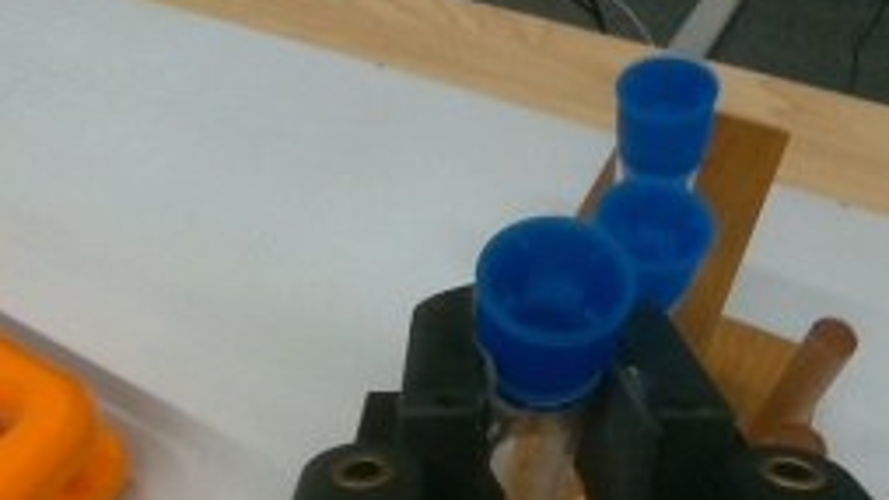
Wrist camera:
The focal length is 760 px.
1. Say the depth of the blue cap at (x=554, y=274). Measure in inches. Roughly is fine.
3 inches from the camera.
